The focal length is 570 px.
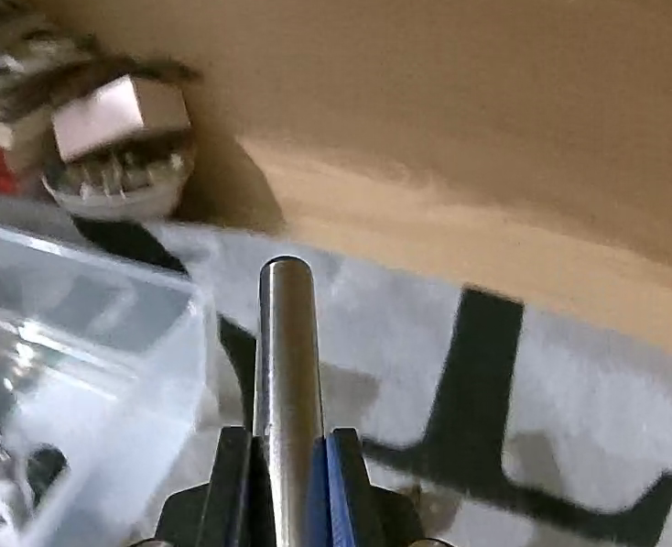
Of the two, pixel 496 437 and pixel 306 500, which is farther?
pixel 496 437

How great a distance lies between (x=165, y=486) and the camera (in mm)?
230

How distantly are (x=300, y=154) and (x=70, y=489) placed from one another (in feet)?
0.99

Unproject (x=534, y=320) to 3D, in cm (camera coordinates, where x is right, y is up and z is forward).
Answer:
(12.3, -2.7, 33.6)

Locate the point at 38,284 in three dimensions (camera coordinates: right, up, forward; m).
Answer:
(-0.146, -0.004, 0.252)

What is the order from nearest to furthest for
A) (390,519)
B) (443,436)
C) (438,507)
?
1. (390,519)
2. (438,507)
3. (443,436)

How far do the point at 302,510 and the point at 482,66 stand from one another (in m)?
0.31

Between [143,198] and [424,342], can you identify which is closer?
[424,342]

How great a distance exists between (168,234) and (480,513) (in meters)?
0.25

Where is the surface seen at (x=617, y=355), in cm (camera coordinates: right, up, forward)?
(17.2, -4.7, 31.1)

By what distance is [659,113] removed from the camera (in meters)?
0.31

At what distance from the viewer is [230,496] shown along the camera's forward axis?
0.09m

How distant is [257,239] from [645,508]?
290mm

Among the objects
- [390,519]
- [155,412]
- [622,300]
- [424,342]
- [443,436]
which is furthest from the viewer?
[622,300]

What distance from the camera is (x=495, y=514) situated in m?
0.24

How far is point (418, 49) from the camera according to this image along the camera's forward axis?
34.1cm

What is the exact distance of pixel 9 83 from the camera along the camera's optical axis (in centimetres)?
30.9

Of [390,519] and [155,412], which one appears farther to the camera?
[155,412]

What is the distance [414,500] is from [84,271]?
7.11 inches

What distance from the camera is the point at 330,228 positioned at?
1.407 feet

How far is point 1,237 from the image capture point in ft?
0.79

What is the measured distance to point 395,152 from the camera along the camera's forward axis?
1.257 feet

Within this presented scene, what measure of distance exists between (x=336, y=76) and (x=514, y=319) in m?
0.20
